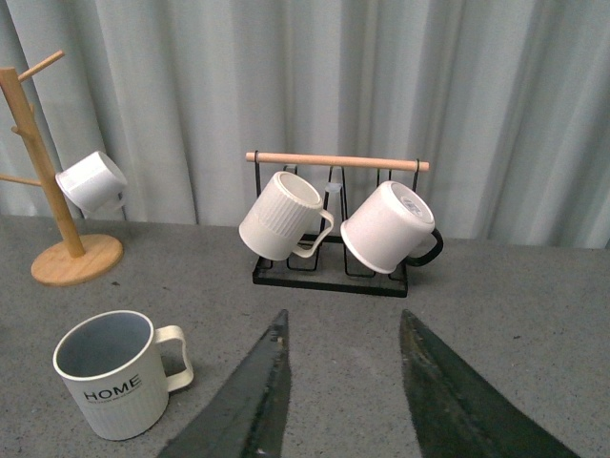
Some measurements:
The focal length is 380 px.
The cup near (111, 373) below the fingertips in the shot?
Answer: yes
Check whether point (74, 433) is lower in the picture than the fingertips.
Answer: yes
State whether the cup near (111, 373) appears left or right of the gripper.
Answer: left
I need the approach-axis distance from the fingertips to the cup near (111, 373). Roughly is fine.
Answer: 0.13 m
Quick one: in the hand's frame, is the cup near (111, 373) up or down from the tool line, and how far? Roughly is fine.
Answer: 0.18 m down
